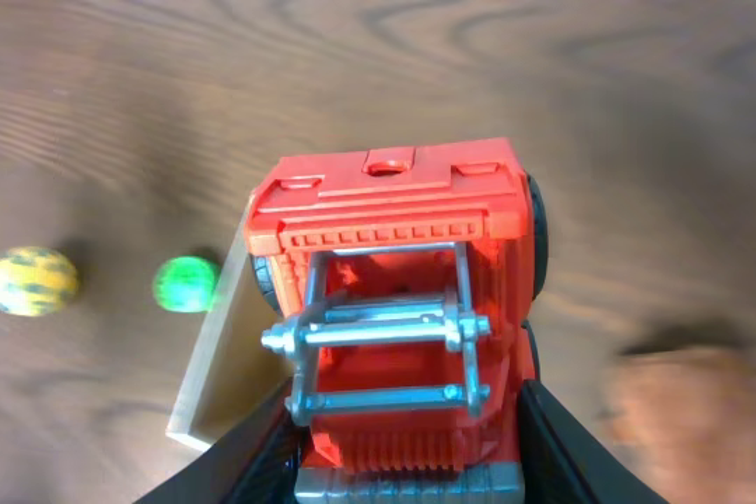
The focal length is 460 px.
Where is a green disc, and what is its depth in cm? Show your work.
Pixel: (185, 275)
Endpoints: (154, 284), (214, 284)
Span in the image = 214 − 154 = 60 px
True span ≈ 5.8 cm
Distance from the camera = focal length × true span ÷ span in the image = 460 × 5.8 ÷ 60 = 44.5 cm
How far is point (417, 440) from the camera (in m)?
0.075
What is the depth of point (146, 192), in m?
0.480
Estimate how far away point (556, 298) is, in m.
0.380
